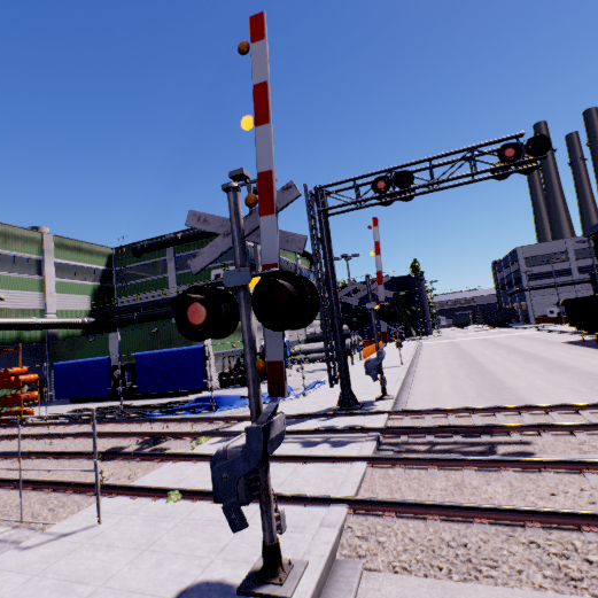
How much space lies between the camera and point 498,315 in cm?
7402

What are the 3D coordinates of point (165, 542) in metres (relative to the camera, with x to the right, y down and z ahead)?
(-2.11, 3.84, 5.78)

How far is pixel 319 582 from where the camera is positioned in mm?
4592

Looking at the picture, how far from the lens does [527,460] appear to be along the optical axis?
734cm

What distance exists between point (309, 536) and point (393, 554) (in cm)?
120

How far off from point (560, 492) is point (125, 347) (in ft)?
95.0

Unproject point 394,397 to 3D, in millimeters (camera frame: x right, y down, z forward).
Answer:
(3829, 3989, 15098)

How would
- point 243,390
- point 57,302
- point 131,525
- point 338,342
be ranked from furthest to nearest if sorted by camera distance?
point 57,302 → point 243,390 → point 338,342 → point 131,525

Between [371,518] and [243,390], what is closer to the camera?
[371,518]

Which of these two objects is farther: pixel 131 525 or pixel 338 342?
pixel 338 342

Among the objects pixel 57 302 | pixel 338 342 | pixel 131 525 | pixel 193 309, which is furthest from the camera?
pixel 57 302

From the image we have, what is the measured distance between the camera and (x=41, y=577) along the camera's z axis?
203 inches

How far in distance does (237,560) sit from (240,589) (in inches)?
28.8

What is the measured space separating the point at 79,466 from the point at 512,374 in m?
19.2

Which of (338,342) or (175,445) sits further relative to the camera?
(338,342)

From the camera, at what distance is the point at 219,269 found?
35.5 meters

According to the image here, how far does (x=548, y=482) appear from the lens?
676cm

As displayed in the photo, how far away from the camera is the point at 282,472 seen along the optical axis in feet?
27.1

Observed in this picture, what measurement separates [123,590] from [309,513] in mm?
2877

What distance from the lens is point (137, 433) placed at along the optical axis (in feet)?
43.1

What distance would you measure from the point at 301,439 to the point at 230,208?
785 centimetres

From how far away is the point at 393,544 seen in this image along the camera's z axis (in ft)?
17.6

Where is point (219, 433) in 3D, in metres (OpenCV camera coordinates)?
(-2.63, 4.41, 12.05)
